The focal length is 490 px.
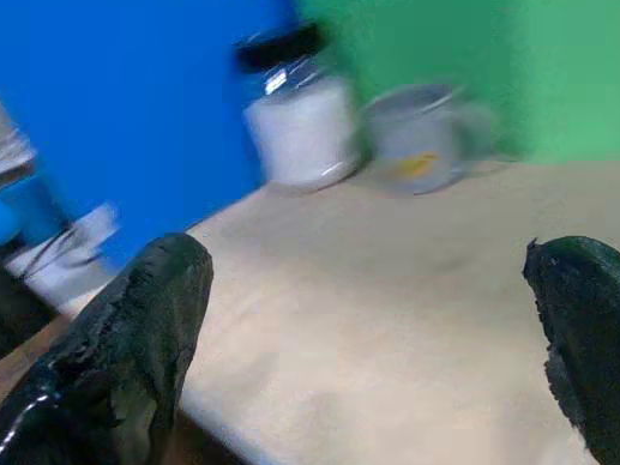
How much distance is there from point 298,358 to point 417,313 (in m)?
0.079

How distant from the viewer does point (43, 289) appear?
50.7 centimetres

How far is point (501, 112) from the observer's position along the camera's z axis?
418 mm

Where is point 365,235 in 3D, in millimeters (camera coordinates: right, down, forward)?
(46, 2, 405)

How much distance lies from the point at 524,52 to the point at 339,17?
0.637ft

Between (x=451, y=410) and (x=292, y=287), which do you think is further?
(x=292, y=287)

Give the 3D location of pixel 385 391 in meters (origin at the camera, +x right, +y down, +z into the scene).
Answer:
(0.040, 0.084, 0.258)

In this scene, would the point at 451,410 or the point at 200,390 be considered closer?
the point at 451,410

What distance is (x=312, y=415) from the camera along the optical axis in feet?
0.850

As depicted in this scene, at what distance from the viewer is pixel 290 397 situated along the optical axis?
0.275m

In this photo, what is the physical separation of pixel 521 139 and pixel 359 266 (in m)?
0.193

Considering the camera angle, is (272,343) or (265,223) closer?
(272,343)

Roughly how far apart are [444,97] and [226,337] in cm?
26.2

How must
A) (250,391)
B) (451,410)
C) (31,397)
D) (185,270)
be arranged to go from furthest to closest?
1. (250,391)
2. (451,410)
3. (185,270)
4. (31,397)

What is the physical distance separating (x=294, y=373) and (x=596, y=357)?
23.1cm

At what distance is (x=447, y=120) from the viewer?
0.407 m

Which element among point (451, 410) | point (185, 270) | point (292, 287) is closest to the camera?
point (185, 270)

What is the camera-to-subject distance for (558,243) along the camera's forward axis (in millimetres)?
88

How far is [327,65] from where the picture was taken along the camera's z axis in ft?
1.612

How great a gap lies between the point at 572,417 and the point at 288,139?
0.432m

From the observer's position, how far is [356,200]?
0.467 m

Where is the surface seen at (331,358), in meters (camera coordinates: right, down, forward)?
(0.013, 0.075, 0.291)

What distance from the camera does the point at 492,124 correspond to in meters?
0.430
